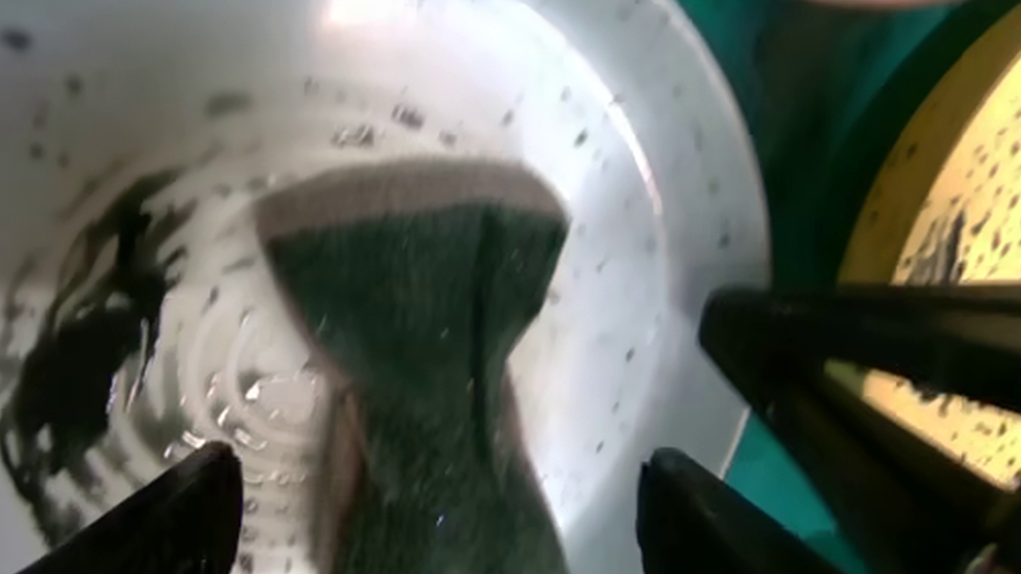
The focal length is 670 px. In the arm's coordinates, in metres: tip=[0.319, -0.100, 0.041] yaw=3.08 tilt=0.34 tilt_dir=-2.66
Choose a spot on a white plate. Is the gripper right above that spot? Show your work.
White plate: pixel (74, 29)
Going straight down, the gripper lands at: (405, 418)
Gap right in the image ~ -0.047 m
Gap up in the image ~ 0.061 m
Image right, in the arm's axes = (cos(yaw), sin(yaw)) = (cos(3.08), sin(3.08)) = (-0.998, 0.062)
Image up, in the arm's axes = (-sin(yaw), cos(yaw)) = (-0.062, -0.998)
Move = gap right * image right + gap up * image up = -0.047 * (-0.998, 0.062) + 0.061 * (-0.062, -0.998) = (0.043, -0.064) m
New position = tip + move = (0.319, -0.100) + (0.043, -0.064) = (0.362, -0.164) m
Distance to move = sqrt(0.043**2 + (-0.064)**2) = 0.077 m
Lined up (within 0.02 m)? 0.077 >= 0.02, so no
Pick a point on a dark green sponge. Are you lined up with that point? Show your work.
Dark green sponge: pixel (413, 244)
Going straight down, the gripper lands at: (405, 418)
Gap right in the image ~ 0.001 m
Gap up in the image ~ 0.029 m
Image right, in the arm's axes = (cos(yaw), sin(yaw)) = (cos(3.08), sin(3.08)) = (-0.998, 0.062)
Image up, in the arm's axes = (-sin(yaw), cos(yaw)) = (-0.062, -0.998)
Move = gap right * image right + gap up * image up = 0.001 * (-0.998, 0.062) + 0.029 * (-0.062, -0.998) = (-0.003, -0.029) m
New position = tip + move = (0.319, -0.100) + (-0.003, -0.029) = (0.316, -0.129) m
Distance to move = sqrt((-0.003)**2 + (-0.029)**2) = 0.029 m
Lined up (within 0.02 m)? 0.029 >= 0.02, so no
